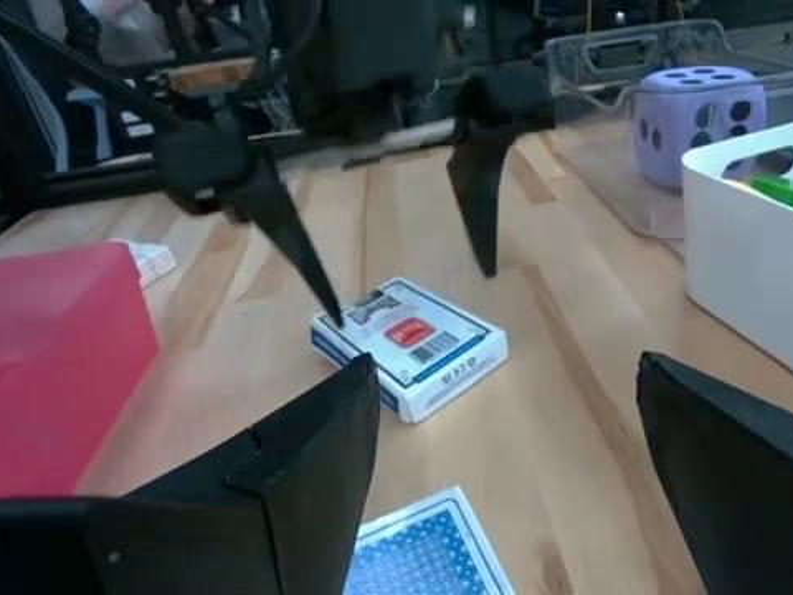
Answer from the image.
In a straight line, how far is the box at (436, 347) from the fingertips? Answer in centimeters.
16.6
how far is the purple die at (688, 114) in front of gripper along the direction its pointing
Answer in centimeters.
32.2
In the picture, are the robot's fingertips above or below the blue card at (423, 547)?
above
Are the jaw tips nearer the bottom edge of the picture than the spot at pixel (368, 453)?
no
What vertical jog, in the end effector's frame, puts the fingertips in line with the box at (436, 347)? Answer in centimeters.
6.4 down
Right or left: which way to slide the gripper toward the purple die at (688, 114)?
right
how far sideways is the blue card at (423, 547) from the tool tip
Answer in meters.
0.026 to the left
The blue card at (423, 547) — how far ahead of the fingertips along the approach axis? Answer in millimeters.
46
